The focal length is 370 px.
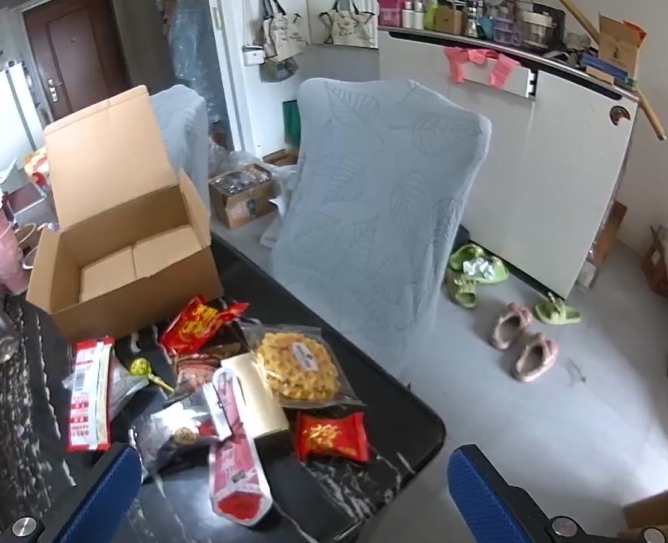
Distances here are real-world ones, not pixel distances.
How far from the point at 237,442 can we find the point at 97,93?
4.045 metres

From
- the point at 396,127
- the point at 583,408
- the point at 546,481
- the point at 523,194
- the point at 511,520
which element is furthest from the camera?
the point at 523,194

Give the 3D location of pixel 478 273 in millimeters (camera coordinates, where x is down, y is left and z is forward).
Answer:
(-7, -634, 1555)

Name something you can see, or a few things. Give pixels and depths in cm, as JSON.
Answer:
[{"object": "gold box", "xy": [255, 401], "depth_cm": 33.5}, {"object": "small red packet", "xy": [331, 436], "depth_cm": 32.0}, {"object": "pink-red pouch", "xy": [236, 470], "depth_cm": 28.2}]

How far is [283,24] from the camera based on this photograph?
184.2 cm

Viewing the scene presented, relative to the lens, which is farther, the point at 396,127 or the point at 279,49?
the point at 279,49

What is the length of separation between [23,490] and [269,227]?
1.726 metres

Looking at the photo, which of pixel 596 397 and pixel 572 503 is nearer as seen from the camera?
pixel 572 503

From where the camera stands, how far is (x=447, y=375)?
1238 millimetres

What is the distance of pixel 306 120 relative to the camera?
787 mm

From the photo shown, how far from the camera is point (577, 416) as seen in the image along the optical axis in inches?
42.32

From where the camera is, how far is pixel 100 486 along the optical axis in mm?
68

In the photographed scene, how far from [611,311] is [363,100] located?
159.4cm

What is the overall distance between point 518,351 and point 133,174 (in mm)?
1373

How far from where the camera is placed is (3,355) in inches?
16.24

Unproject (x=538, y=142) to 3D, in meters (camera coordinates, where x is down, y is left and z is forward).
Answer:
(-0.528, -0.794, 1.238)

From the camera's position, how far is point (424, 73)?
144.8 centimetres

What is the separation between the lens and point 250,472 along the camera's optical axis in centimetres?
27.9
